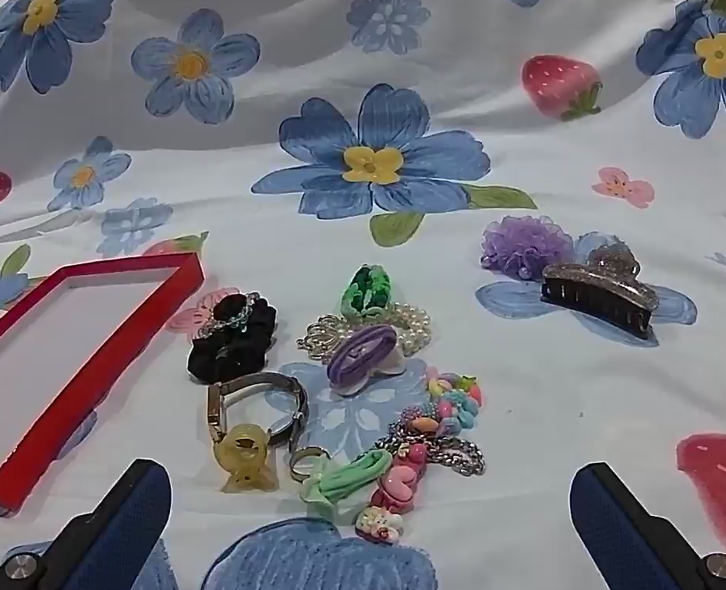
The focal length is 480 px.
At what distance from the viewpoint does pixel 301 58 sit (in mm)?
603

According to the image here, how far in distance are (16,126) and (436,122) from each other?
672 mm

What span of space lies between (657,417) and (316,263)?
0.996 feet

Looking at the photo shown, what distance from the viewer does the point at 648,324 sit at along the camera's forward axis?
0.294 meters

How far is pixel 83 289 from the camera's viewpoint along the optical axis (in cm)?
46.4

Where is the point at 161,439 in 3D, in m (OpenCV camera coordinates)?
(-0.127, 0.089, 0.272)

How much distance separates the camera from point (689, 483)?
188 millimetres

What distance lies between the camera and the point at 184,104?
23.81 inches

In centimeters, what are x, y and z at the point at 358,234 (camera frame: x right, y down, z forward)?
(-0.4, -5.8, 46.0)

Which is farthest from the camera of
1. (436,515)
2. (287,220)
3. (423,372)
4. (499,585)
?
(287,220)

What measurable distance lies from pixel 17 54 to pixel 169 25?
0.281 metres

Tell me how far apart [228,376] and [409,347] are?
0.124 meters

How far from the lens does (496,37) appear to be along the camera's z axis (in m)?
0.579

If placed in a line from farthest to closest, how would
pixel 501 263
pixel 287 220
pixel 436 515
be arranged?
pixel 287 220 → pixel 501 263 → pixel 436 515

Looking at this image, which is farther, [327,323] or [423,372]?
[327,323]

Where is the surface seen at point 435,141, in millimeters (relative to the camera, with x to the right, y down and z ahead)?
(94, -202, 604)

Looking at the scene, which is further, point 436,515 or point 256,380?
point 256,380

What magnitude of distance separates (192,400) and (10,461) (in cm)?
13.3

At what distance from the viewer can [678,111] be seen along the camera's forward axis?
0.508m

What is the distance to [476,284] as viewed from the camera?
38.1cm

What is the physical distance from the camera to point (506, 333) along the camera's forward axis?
0.317m

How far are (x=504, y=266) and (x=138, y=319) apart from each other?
306mm

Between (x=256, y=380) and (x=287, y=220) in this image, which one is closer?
(x=256, y=380)
